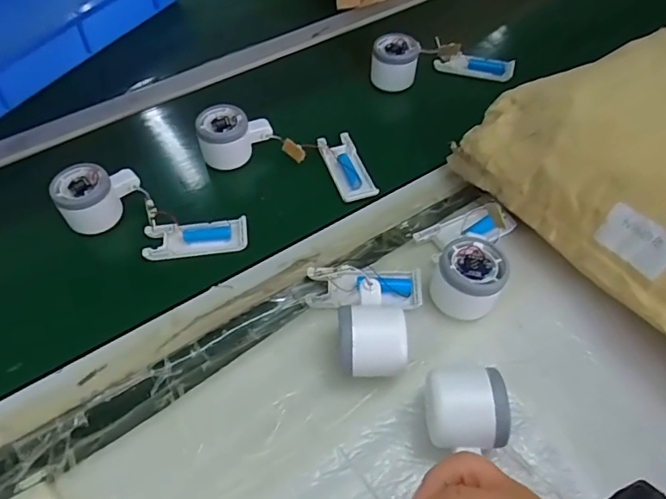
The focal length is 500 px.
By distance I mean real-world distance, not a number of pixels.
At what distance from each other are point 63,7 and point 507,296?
808 millimetres

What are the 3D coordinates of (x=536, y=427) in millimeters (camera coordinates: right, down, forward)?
(161, 142, 401)

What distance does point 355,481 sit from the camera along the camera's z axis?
0.383 metres

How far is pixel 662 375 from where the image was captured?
427mm

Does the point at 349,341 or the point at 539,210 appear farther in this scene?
the point at 539,210

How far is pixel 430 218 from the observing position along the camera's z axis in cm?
53.5

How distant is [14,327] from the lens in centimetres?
52.5

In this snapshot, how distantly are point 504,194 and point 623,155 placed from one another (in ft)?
0.370

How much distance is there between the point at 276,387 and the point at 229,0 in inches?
28.61

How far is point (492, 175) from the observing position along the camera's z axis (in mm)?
508

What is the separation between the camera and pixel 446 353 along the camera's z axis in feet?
1.457

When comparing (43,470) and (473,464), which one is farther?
(43,470)

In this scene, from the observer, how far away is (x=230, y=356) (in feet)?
1.444

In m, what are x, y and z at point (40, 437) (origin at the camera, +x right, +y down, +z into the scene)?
(-0.237, 0.153, 0.397)

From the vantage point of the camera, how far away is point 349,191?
559 mm

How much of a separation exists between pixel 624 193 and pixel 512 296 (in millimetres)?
126

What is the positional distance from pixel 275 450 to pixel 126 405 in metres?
0.134

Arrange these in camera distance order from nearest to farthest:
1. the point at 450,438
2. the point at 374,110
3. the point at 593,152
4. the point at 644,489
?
the point at 644,489 < the point at 450,438 < the point at 593,152 < the point at 374,110

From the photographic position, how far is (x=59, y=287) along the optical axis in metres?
0.550

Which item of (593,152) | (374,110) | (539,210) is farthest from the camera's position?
(374,110)

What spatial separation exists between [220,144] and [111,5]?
332mm

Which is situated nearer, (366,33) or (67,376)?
(67,376)

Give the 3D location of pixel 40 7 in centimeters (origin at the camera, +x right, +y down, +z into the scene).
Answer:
(-46.9, -38.9, 79.6)
